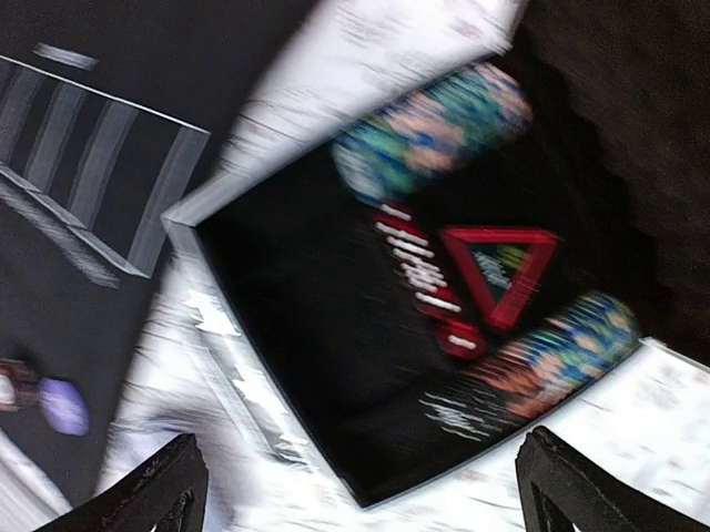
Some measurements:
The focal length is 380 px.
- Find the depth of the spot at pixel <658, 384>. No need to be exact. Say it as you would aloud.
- Twenty-one centimetres.
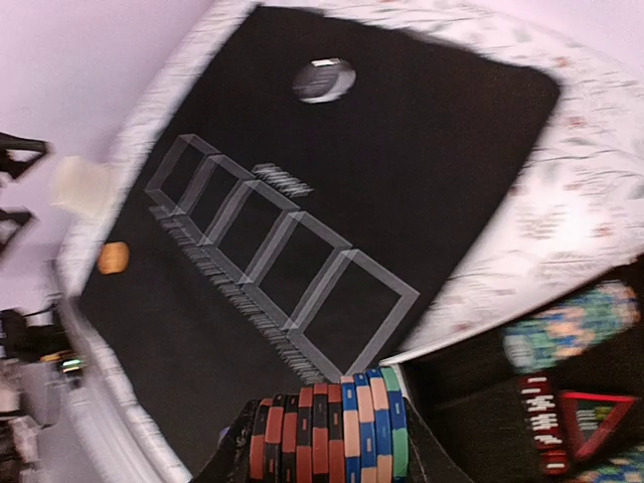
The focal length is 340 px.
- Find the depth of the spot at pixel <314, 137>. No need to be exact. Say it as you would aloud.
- Thirty-six centimetres.
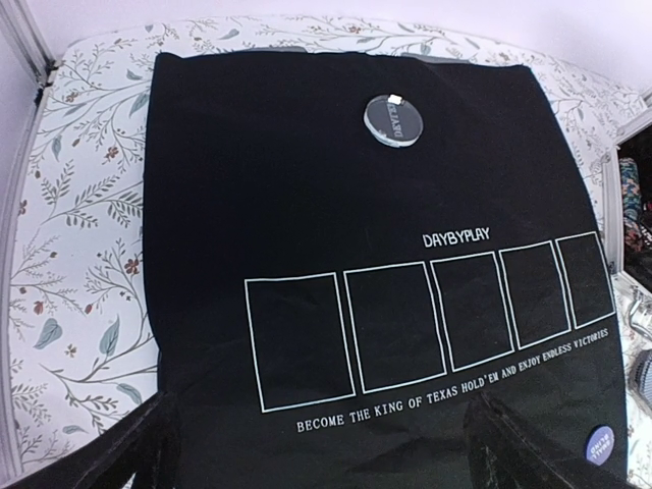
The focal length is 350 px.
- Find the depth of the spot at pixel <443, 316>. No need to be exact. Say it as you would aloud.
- Twenty-seven centimetres.
